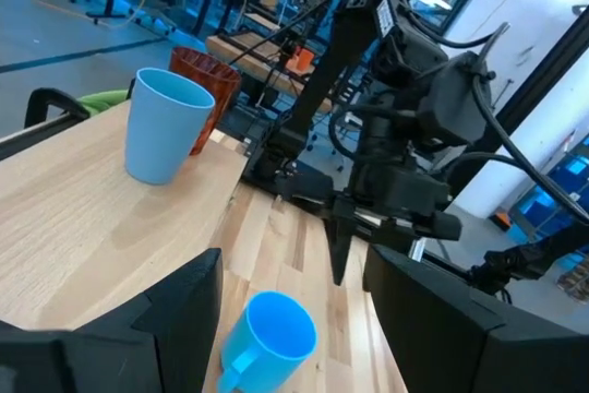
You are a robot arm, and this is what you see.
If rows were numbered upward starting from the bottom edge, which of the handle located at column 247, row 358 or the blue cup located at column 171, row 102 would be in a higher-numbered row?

the blue cup

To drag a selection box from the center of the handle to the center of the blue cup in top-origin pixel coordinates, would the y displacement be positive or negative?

negative

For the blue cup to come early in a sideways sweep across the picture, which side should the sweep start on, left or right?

left

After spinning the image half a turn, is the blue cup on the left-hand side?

no

